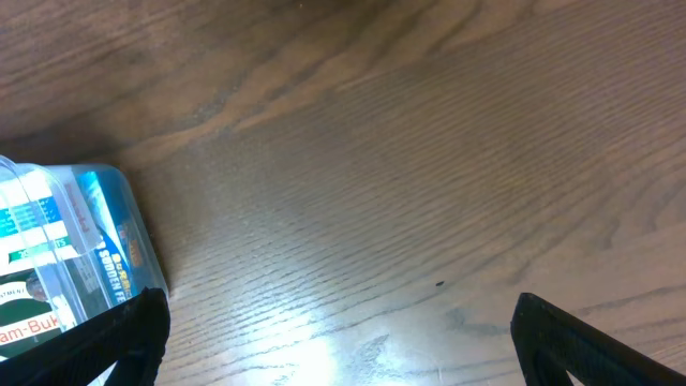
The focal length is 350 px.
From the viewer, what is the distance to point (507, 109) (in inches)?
9.59

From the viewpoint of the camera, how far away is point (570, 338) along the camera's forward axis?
72mm

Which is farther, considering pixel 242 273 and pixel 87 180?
pixel 242 273

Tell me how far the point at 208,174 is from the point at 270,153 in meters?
0.046

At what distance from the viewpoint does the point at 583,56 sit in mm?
241

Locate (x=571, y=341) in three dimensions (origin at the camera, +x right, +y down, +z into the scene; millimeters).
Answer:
(48, 31, 72)

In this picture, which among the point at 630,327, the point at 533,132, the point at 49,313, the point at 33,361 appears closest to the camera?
the point at 33,361

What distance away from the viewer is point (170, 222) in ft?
0.805

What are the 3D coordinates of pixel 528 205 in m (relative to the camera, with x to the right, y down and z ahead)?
(0.138, 0.010, 0.254)

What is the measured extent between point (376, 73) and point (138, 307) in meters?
0.202

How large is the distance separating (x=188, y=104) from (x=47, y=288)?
134mm

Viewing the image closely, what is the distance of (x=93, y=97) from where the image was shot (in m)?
0.232

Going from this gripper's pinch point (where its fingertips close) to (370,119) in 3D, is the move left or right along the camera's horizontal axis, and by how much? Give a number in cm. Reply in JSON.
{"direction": "right", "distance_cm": 2.1}

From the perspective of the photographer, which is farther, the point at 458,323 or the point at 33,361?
the point at 458,323

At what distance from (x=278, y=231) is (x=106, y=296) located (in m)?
0.110

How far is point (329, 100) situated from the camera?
238 millimetres

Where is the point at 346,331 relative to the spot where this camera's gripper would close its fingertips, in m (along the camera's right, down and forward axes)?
(0.005, 0.071, 0.167)

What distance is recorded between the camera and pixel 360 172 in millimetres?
246

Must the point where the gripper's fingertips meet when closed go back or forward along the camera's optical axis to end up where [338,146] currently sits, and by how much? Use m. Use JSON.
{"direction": "forward", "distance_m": 0.148}

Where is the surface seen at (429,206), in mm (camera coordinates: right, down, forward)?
(64, 11, 251)

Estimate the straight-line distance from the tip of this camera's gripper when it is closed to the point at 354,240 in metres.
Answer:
0.158

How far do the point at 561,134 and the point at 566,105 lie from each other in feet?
0.067

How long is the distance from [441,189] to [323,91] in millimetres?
108

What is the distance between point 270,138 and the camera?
24.0 centimetres

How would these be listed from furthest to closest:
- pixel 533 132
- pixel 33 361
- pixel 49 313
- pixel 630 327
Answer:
pixel 630 327, pixel 533 132, pixel 49 313, pixel 33 361

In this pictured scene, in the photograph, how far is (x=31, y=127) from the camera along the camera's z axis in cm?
23.3
